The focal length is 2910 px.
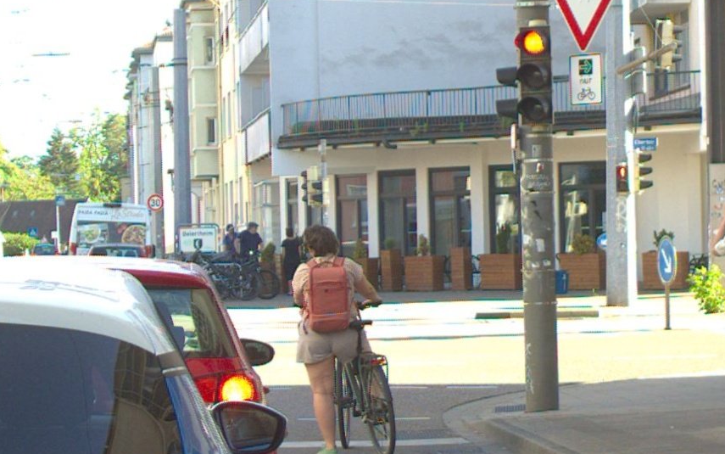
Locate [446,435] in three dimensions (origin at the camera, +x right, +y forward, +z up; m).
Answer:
(0.67, 23.36, -1.67)

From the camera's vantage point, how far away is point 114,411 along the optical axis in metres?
5.74

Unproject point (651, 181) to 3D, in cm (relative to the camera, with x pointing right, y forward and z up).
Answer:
(587, 5904, 93)

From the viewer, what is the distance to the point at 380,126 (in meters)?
70.1

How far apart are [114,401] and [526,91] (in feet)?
228

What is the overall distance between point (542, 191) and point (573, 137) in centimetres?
178

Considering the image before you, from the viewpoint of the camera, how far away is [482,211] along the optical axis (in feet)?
237

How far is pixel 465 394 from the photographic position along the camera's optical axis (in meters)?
28.0

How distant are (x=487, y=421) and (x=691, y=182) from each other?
4446cm

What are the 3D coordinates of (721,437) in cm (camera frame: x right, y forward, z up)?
(246, 1991, -143)

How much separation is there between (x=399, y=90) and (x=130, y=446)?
69.2 metres

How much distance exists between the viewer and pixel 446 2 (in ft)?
246

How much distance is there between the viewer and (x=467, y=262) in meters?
68.4

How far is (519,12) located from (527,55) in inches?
44.4

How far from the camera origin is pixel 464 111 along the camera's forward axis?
74839 millimetres

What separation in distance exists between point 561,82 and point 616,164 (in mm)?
6406

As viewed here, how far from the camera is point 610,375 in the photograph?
30879mm

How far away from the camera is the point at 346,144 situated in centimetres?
7238
